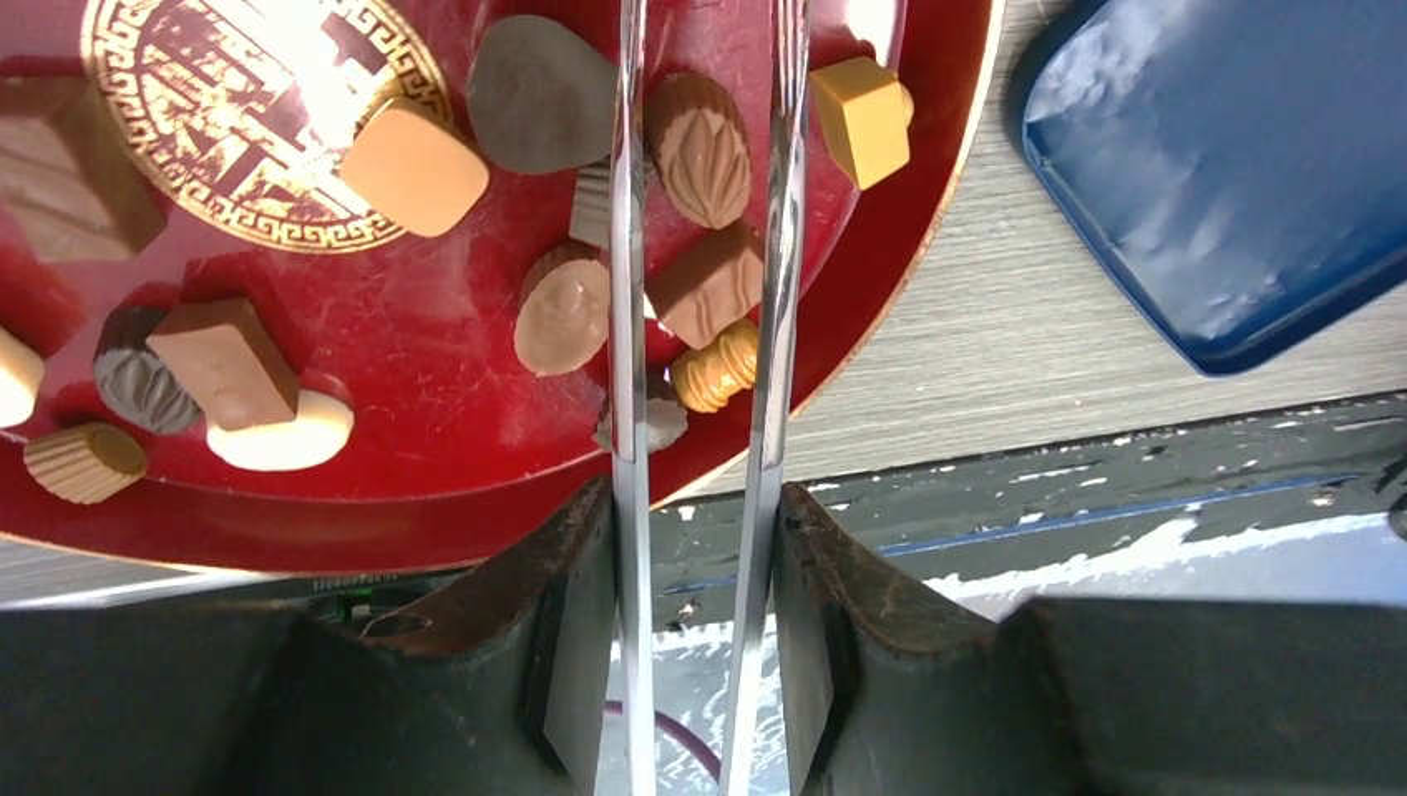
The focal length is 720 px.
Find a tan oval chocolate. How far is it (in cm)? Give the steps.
Location: (696, 136)
Opposite edges: (683, 75), (714, 228)
Apparent span = √((714 − 683)² + (228 − 75)²) = 156 px
Physical span ≈ 3.5 cm
Depth = focal length × physical span ÷ apparent span = 720 × 3.5 ÷ 156 = 16.2 cm
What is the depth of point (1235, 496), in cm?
37.4
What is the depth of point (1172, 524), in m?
0.384
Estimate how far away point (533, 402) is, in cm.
23.3
